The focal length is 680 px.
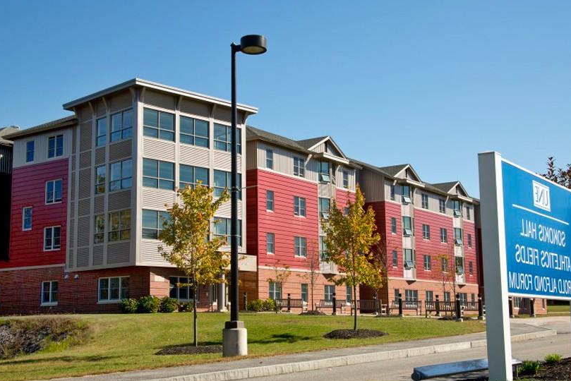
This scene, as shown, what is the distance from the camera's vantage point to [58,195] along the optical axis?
44.4 metres

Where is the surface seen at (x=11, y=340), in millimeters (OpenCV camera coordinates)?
(-12675, 6942, 31252)

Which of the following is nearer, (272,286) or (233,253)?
(233,253)

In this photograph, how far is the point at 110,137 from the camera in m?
41.4

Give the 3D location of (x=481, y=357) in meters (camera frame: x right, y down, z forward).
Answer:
(5.71, 4.88, 19.71)

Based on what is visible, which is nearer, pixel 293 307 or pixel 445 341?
pixel 445 341

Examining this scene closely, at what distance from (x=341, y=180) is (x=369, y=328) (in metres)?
27.4

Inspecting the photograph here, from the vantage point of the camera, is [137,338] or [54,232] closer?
[137,338]

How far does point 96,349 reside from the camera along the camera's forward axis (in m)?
26.3

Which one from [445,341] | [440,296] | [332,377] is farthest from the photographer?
[440,296]

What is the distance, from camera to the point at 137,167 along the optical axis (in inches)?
1546

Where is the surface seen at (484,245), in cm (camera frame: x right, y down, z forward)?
(254, 70, 863)

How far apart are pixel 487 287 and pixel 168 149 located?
3383cm

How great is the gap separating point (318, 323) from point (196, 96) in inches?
692

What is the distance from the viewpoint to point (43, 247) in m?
44.3

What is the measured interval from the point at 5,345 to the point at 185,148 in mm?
15863

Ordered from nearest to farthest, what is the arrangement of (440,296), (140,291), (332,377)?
(332,377) → (140,291) → (440,296)

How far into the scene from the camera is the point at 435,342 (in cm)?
2384

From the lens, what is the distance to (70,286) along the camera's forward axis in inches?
1663

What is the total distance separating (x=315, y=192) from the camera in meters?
52.0

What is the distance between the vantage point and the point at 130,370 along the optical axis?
622 inches

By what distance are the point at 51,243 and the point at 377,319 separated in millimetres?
22082

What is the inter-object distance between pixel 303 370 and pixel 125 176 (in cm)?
2623
